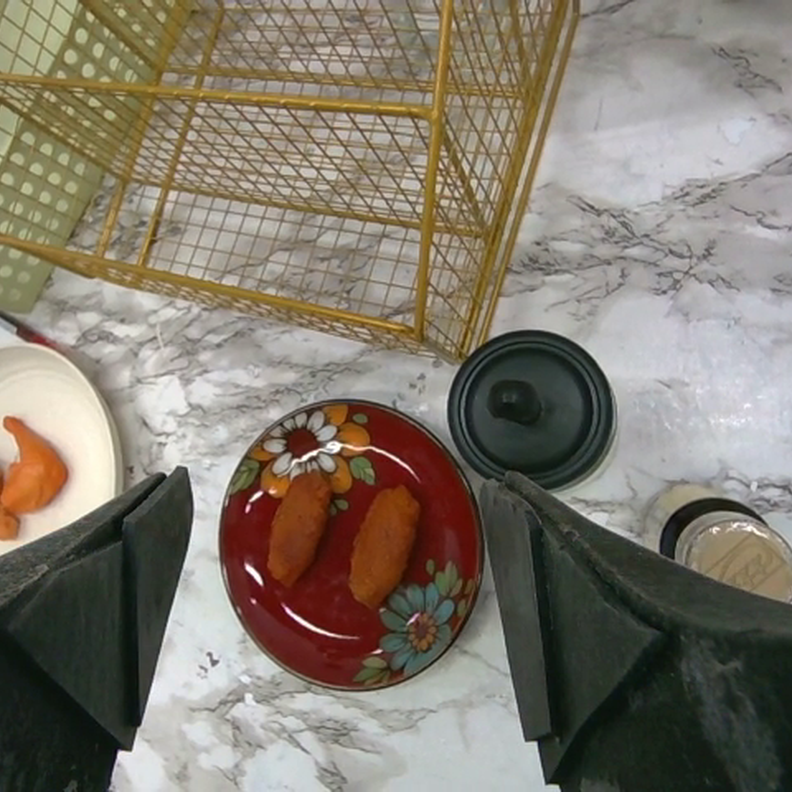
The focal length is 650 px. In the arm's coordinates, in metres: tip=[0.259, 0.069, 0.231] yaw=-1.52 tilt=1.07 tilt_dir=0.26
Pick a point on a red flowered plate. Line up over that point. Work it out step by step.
Red flowered plate: at (344, 644)
Spot straight below the gripper: (506, 496)
Gap right in the picture ~ -0.092 m
Gap up in the picture ~ -0.079 m
Picture right, in the arm's axes = (cos(yaw), sin(yaw)) = (cos(-1.52), sin(-1.52)) = (0.051, -0.999)
Picture up, in the arm's axes = (-sin(yaw), cos(yaw)) = (0.999, 0.051)
Move = gap right * picture right + gap up * picture up = -0.092 * (0.051, -0.999) + (-0.079) * (0.999, 0.051) = (-0.084, 0.088) m
Goal = tip + move = (0.259, 0.069) + (-0.084, 0.088) = (0.175, 0.157) m
Distance to move = sqrt((-0.084)**2 + 0.088**2) = 0.122 m
Lined up already (within 0.02 m)? 0.122 >= 0.02, so no
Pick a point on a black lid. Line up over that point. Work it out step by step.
Black lid: at (530, 403)
Spot straight below the gripper: (506, 496)
Gap right in the picture ~ 0.034 m
Gap up in the picture ~ 0.028 m
Picture right, in the arm's axes = (cos(yaw), sin(yaw)) = (cos(-1.52), sin(-1.52)) = (0.051, -0.999)
Picture up, in the arm's axes = (-sin(yaw), cos(yaw)) = (0.999, 0.051)
Move = gap right * picture right + gap up * picture up = 0.034 * (0.051, -0.999) + 0.028 * (0.999, 0.051) = (0.030, -0.033) m
Goal = tip + move = (0.259, 0.069) + (0.030, -0.033) = (0.289, 0.036) m
Distance to move = sqrt(0.030**2 + (-0.033)**2) = 0.045 m
Lined up already (within 0.02 m)? 0.045 >= 0.02, so no
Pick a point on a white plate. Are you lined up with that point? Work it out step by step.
White plate: at (32, 383)
Spot straight below the gripper: (506, 496)
Gap right in the picture ~ -0.341 m
Gap up in the picture ~ 0.090 m
Picture right, in the arm's axes = (cos(yaw), sin(yaw)) = (cos(-1.52), sin(-1.52)) = (0.051, -0.999)
Picture up, in the arm's axes = (-sin(yaw), cos(yaw)) = (0.999, 0.051)
Move = gap right * picture right + gap up * picture up = -0.341 * (0.051, -0.999) + 0.090 * (0.999, 0.051) = (0.073, 0.345) m
Goal = tip + move = (0.259, 0.069) + (0.073, 0.345) = (0.332, 0.414) m
Distance to move = sqrt(0.073**2 + 0.345**2) = 0.353 m
Lined up (within 0.02 m)? 0.353 >= 0.02, so no
